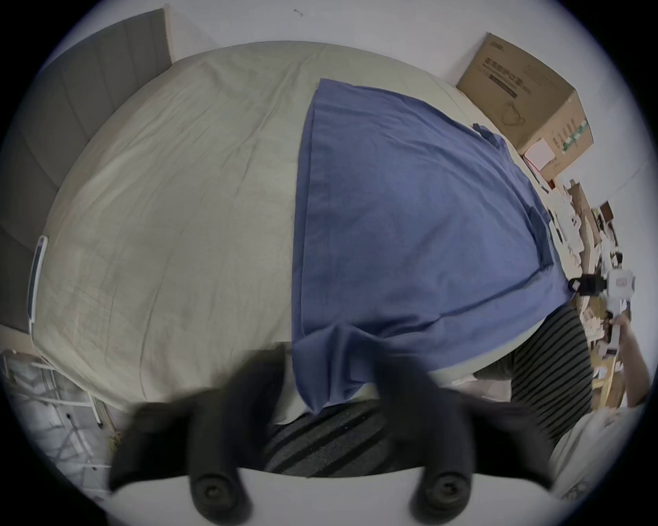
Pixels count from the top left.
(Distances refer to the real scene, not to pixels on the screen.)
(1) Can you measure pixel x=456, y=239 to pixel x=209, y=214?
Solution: It comes to 24.5 centimetres.
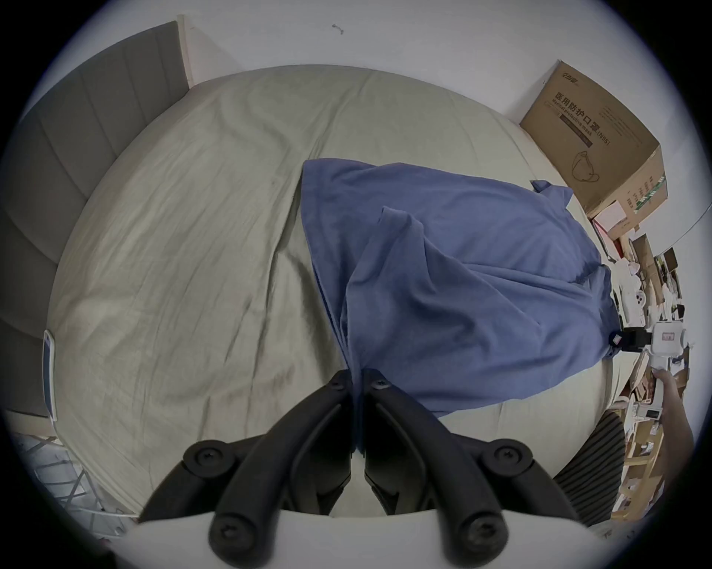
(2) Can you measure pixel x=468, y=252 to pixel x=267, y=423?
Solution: It comes to 25.4 centimetres.
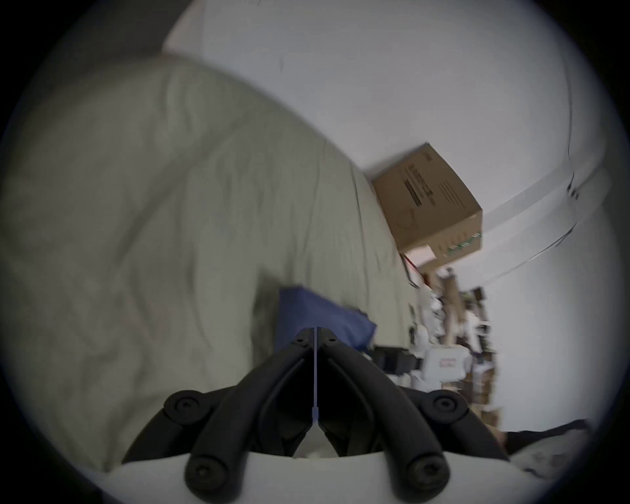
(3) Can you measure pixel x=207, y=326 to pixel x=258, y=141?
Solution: It comes to 42.6 centimetres.
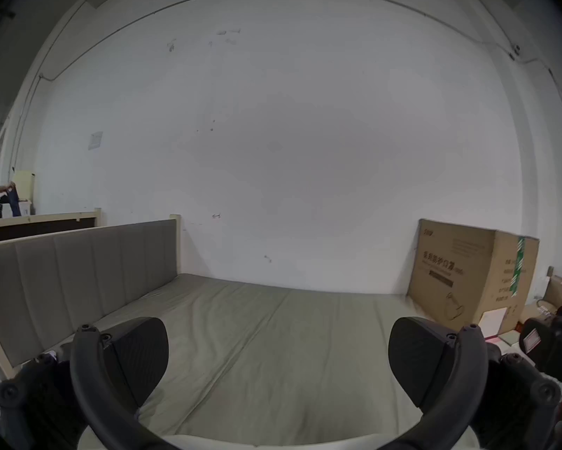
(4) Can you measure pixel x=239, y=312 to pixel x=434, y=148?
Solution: It comes to 151.2 centimetres.
